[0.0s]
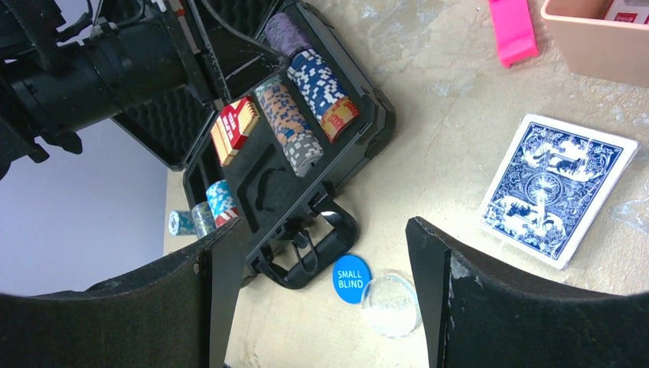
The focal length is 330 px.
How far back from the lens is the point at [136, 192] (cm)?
about 71.4 centimeters
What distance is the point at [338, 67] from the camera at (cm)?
about 32.0 centimeters
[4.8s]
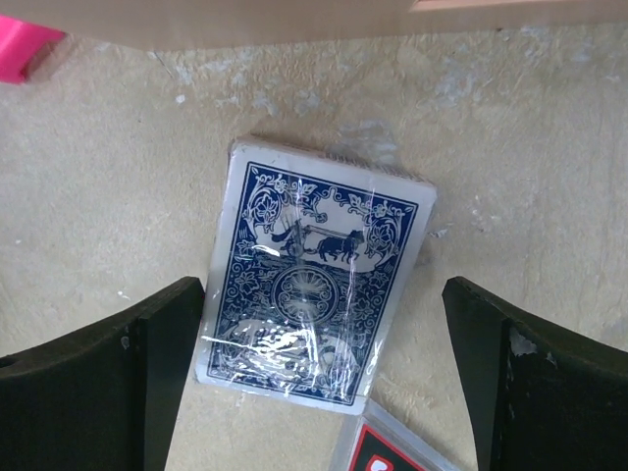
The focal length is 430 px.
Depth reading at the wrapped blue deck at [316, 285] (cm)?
about 14.2 centimeters
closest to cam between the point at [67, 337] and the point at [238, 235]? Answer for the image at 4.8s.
the point at [67, 337]
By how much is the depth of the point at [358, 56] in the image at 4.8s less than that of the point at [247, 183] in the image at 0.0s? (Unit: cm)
28.2 centimeters
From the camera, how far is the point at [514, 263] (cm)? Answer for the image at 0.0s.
about 25.0 centimeters
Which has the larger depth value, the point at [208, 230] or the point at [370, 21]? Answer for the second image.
the point at [208, 230]
